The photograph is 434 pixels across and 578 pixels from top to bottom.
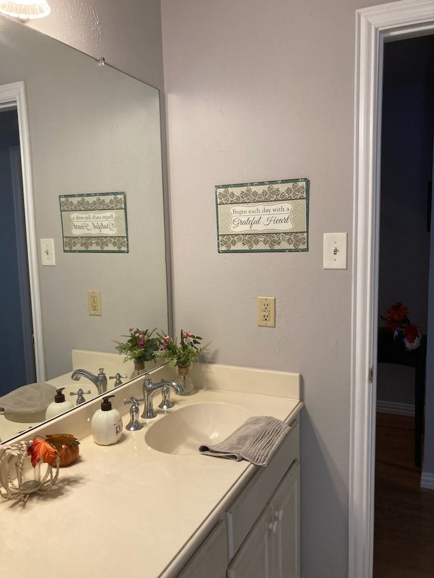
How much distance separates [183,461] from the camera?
4.34 feet

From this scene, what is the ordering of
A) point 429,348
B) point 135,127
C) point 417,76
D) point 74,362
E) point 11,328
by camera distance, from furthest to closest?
1. point 417,76
2. point 429,348
3. point 135,127
4. point 74,362
5. point 11,328

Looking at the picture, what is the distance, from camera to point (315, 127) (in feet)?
5.50

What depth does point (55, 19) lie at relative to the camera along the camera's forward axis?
1409mm

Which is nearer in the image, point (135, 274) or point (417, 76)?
point (135, 274)

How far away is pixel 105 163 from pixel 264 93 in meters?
0.62

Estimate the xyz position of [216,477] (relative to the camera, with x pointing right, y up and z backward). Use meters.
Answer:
(0.00, -0.48, -1.23)

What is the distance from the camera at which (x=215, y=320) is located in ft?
6.34

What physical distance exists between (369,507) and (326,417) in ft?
1.19

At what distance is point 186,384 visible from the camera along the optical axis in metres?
1.89

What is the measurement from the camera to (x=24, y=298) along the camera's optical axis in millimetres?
1310

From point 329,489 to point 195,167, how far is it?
134 centimetres

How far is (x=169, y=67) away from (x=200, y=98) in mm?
197

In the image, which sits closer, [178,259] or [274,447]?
[274,447]

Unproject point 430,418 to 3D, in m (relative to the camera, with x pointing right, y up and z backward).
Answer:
(1.20, -0.73, -2.70)

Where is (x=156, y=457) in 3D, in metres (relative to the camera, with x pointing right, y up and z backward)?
(-0.17, -0.47, -1.35)

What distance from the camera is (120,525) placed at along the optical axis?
103 centimetres

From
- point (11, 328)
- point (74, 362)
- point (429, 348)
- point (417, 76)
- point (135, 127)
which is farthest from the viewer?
point (417, 76)

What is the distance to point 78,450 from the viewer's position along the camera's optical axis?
4.34 ft

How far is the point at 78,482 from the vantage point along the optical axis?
1213 millimetres

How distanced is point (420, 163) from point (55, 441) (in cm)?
350

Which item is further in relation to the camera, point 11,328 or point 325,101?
point 325,101

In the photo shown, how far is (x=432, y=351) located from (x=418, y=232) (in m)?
1.44
